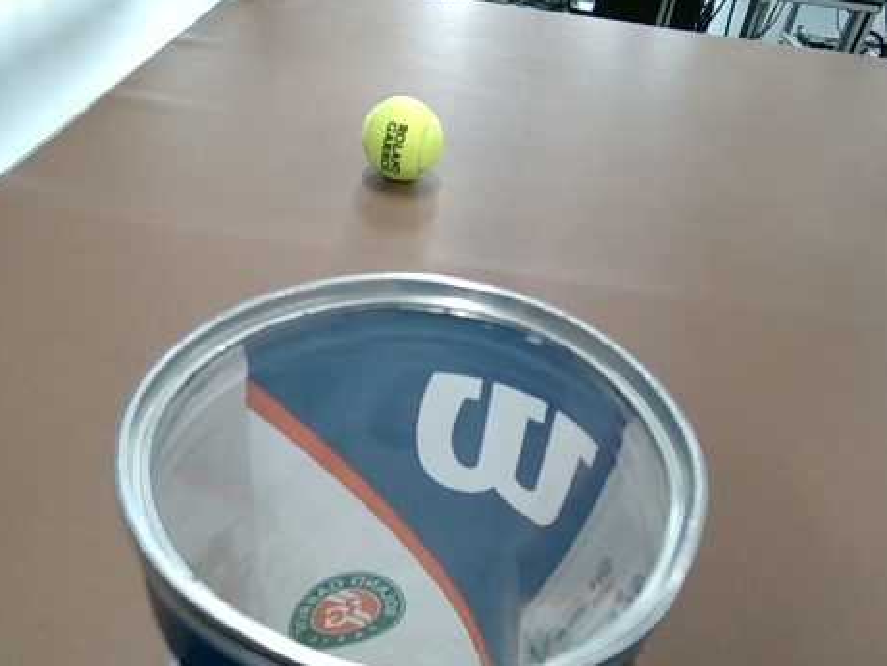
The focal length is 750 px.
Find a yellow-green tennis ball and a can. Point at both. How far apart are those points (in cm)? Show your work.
Yellow-green tennis ball: pixel (405, 141), depth ≈ 61.6 cm
Can: pixel (412, 499), depth ≈ 15.2 cm
Difference across the image ≈ 23.5 cm
Depth difference = 61.6 - 15.2 = 46.4 cm
Straight-line distance = sqrt(difference across the image^2 + depth difference^2) = sqrt(23.5^2 + 46.4^2) = 52.0 cm
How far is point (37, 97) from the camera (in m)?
0.730
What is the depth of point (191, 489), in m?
0.129
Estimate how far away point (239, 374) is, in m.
0.132
